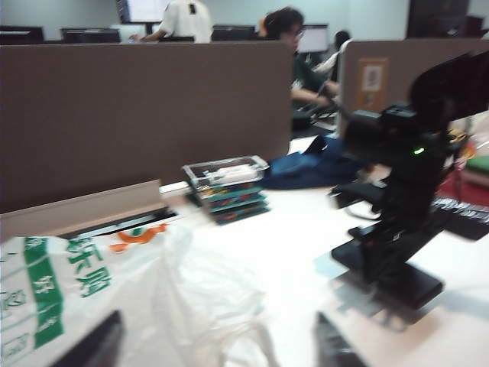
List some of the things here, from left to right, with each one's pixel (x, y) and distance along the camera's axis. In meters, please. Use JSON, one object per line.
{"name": "computer monitor", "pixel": [9, 35], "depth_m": 3.500}
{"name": "computer monitor", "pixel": [92, 35], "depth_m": 3.737}
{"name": "white plastic bag", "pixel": [180, 303], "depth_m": 0.261}
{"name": "computer monitor", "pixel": [221, 32], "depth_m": 4.015}
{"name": "clear plastic box", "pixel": [229, 171], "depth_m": 0.784}
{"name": "green object", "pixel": [255, 189], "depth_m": 0.760}
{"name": "green object", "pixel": [260, 198], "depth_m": 0.748}
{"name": "computer monitor", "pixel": [315, 38], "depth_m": 5.492}
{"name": "dark blue cloth", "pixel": [323, 163], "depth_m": 0.849}

